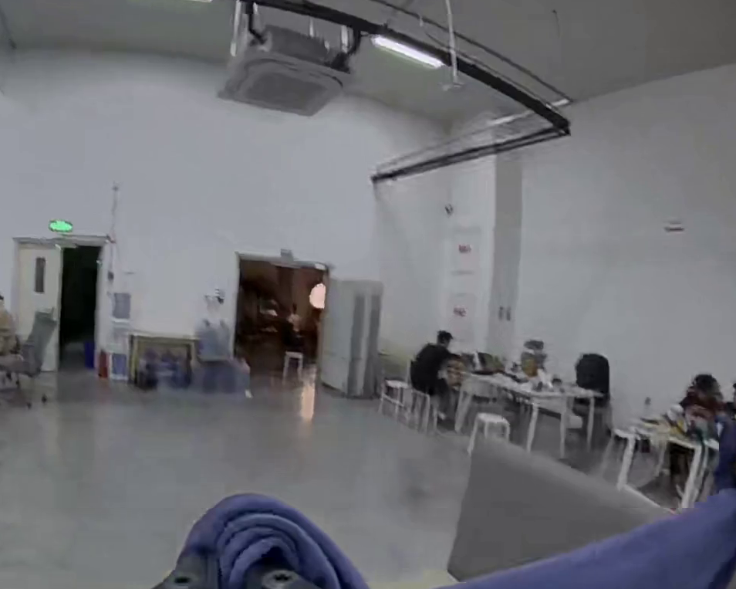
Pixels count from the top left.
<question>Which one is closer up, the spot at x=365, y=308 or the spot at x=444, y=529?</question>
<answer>the spot at x=444, y=529</answer>
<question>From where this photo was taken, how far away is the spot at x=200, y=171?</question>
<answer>6.53 metres</answer>
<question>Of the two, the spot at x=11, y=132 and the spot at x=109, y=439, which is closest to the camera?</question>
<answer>the spot at x=109, y=439</answer>
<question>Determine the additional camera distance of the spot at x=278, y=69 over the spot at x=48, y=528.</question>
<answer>1.72 metres</answer>
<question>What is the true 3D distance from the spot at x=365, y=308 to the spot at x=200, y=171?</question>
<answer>3.38 metres</answer>
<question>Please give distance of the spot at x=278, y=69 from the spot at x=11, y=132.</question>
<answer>4.80 metres</answer>
